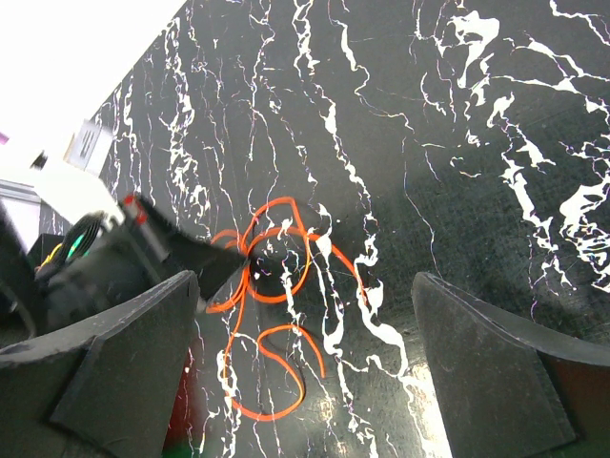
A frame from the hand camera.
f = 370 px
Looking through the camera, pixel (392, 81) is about 0.292 m away.
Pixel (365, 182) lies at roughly 0.292 m from the camera.
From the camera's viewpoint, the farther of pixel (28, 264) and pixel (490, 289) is pixel (490, 289).
